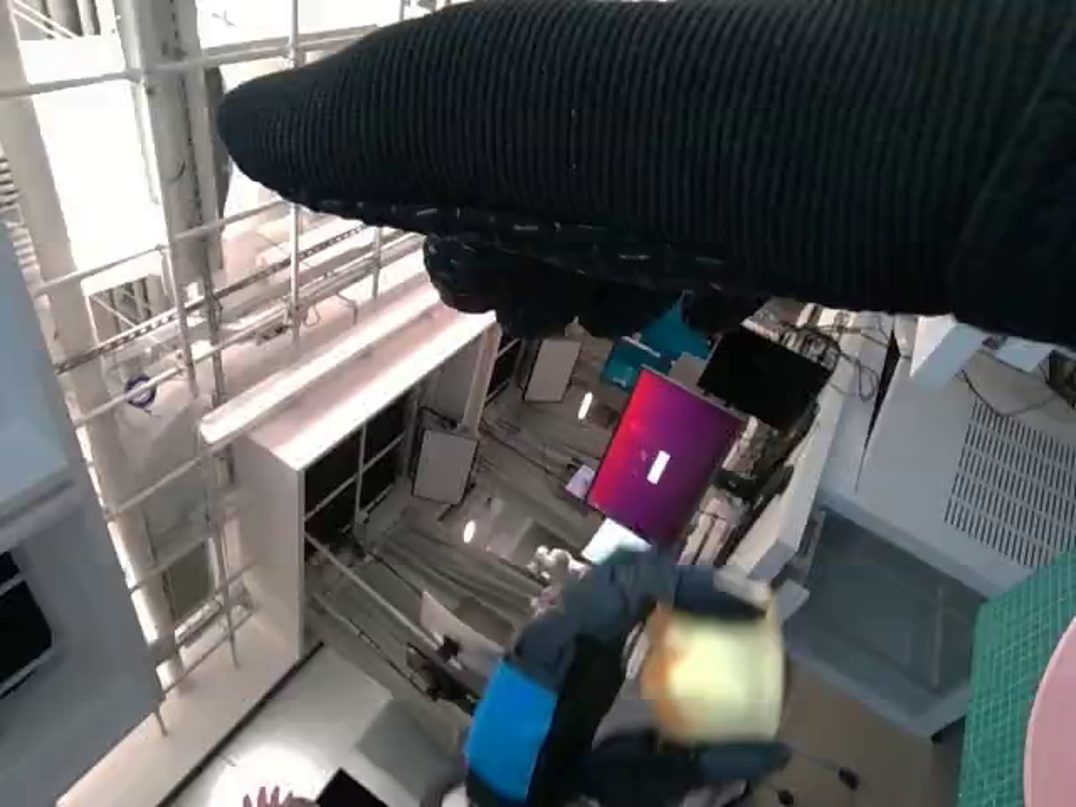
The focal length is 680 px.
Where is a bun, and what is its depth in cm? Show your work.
Position in the image: (715, 675)
Edge pixels: (709, 617), (715, 741)
Span in the image = √((715 - 709)² + (741 - 617)²) = 124 px
True span ≈ 4.8 cm
Depth = focal length · true span / span in the image = 680 · 4.8 / 124 = 26.3 cm
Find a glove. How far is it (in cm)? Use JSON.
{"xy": [706, 160], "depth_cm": 7.7}
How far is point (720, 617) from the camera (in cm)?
25.6
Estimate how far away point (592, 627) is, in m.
0.26
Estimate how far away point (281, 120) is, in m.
0.09
